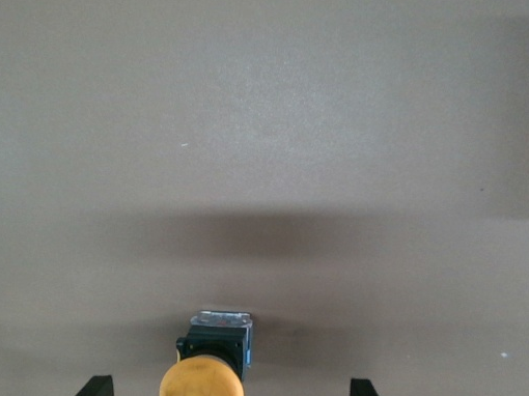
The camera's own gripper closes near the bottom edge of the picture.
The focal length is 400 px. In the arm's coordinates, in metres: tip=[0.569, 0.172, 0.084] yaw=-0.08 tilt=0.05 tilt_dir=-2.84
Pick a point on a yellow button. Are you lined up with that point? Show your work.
Yellow button: pixel (202, 395)
Spot straight below the gripper: (245, 342)
Gap right in the picture ≈ -0.015 m
Gap up in the picture ≈ -0.009 m
Picture right, in the arm's axes = (cos(yaw), sin(yaw)) = (cos(-0.08), sin(-0.08)) = (0.997, -0.080)
Picture up, in the arm's axes = (-sin(yaw), cos(yaw)) = (0.080, 0.997)
Move = gap right × picture right + gap up × picture up = -0.015 × (0.997, -0.080) + (-0.009) × (0.080, 0.997) = (-0.016, -0.008) m
Target = tip + move = (0.569, 0.172) + (-0.016, -0.008) = (0.553, 0.164) m
Distance to move = √((-0.016)² + (-0.008)²) = 0.018 m
Lined up (within 0.02 m)? 0.018 < 0.02, so yes
